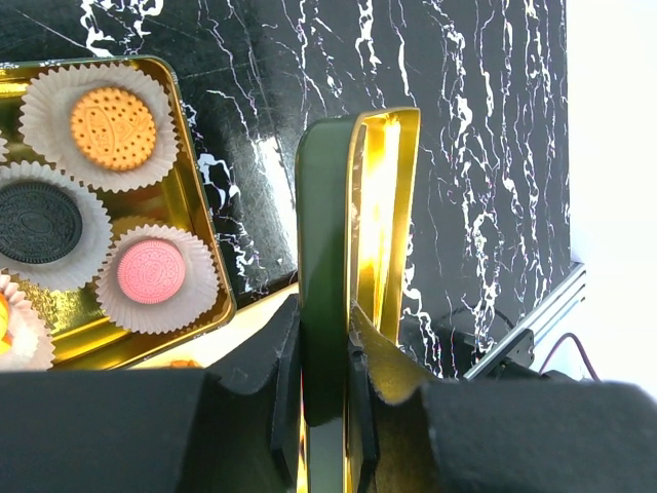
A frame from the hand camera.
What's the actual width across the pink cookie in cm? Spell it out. Four centimetres.
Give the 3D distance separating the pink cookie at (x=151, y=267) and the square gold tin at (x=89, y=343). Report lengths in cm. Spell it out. Six centimetres.
